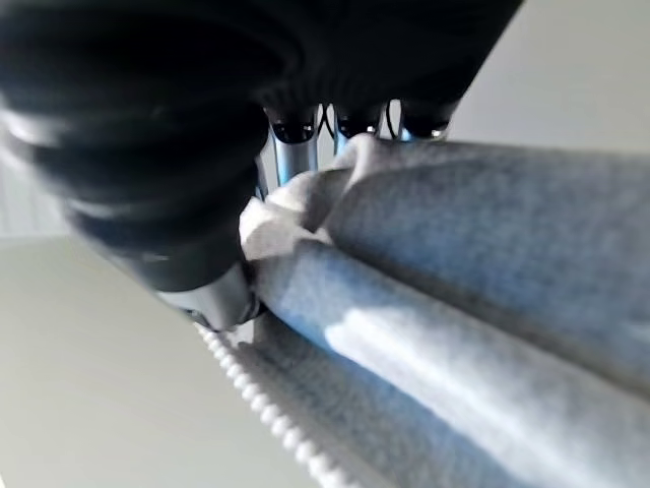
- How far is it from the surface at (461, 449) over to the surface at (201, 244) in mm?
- 69 millimetres
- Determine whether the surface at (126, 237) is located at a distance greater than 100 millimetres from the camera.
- no
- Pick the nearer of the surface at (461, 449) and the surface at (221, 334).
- the surface at (461, 449)
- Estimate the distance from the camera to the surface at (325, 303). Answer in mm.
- 86 millimetres
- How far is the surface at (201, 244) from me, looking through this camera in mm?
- 73 millimetres
